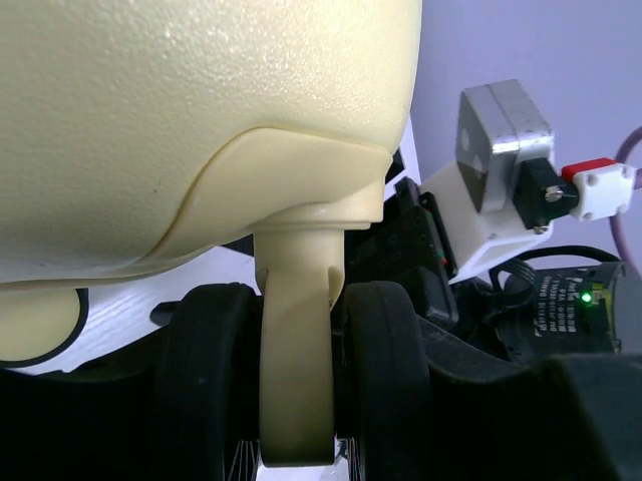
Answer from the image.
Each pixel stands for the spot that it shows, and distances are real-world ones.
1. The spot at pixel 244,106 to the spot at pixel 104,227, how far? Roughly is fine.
around 3 cm
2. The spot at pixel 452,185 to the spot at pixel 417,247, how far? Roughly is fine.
around 4 cm
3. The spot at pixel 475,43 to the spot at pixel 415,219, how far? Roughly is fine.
around 48 cm
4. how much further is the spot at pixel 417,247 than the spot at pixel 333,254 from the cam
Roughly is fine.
around 8 cm
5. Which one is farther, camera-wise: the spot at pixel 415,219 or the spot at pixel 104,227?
the spot at pixel 415,219
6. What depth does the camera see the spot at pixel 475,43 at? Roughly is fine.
around 54 cm
